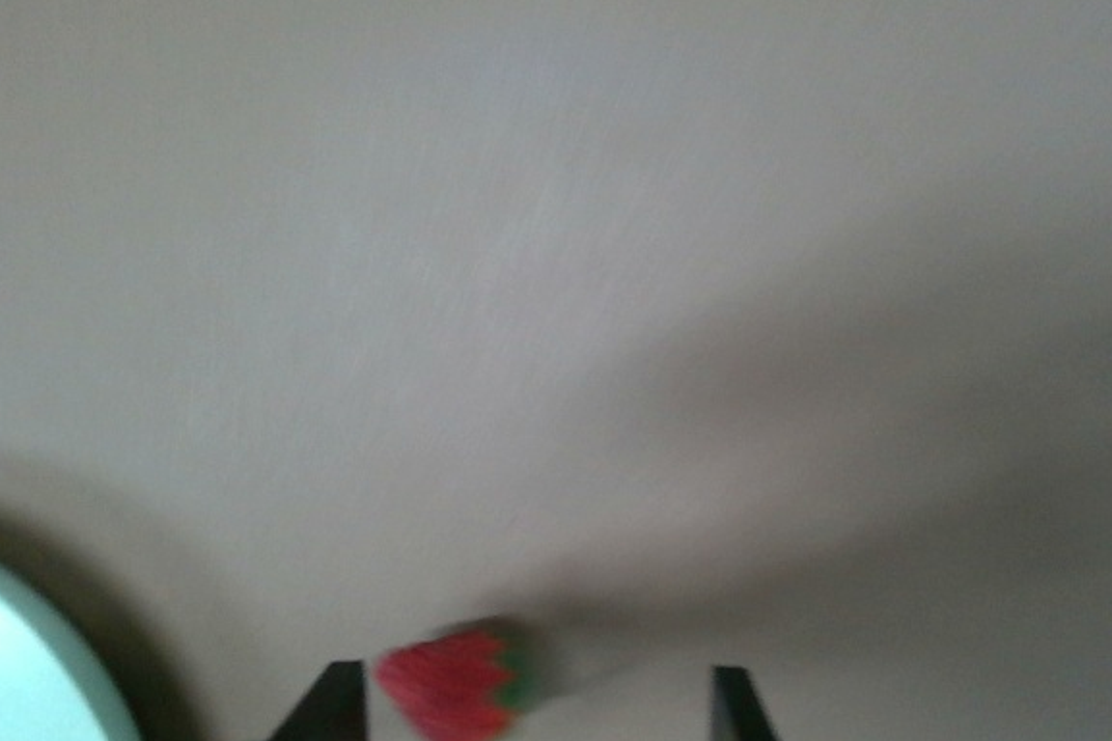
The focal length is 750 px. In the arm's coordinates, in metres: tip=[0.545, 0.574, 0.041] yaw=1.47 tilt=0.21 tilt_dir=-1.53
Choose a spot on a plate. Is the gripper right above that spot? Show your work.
Plate: pixel (12, 699)
Spot straight below the gripper: (582, 616)
Gap right in the image ≈ -0.181 m
Gap up in the image ≈ -0.036 m
Image right, in the arm's axes = (cos(yaw), sin(yaw)) = (cos(1.47), sin(1.47)) = (0.101, 0.995)
Image up, in the arm's axes = (-sin(yaw), cos(yaw)) = (-0.995, 0.101)
Move = gap right × image right + gap up × image up = -0.181 × (0.101, 0.995) + (-0.036) × (-0.995, 0.101) = (0.018, -0.184) m
New position = tip + move = (0.545, 0.574) + (0.018, -0.184) = (0.563, 0.390) m
Distance to move = √(0.018² + (-0.184)²) = 0.185 m
Lined up (within 0.02 m)? 0.185 ≥ 0.02, so no
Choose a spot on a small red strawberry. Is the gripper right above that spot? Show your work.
Small red strawberry: pixel (452, 687)
Spot straight below the gripper: (582, 616)
Gap right in the image ≈ -0.025 m
Gap up in the image ≈ -0.007 m
Image right, in the arm's axes = (cos(yaw), sin(yaw)) = (cos(1.47), sin(1.47)) = (0.101, 0.995)
Image up, in the arm's axes = (-sin(yaw), cos(yaw)) = (-0.995, 0.101)
Move = gap right × image right + gap up × image up = -0.025 × (0.101, 0.995) + (-0.007) × (-0.995, 0.101) = (0.004, -0.026) m
New position = tip + move = (0.545, 0.574) + (0.004, -0.026) = (0.549, 0.548) m
Distance to move = √(0.004² + (-0.026)²) = 0.026 m
Lined up (within 0.02 m)? 0.026 ≥ 0.02, so no
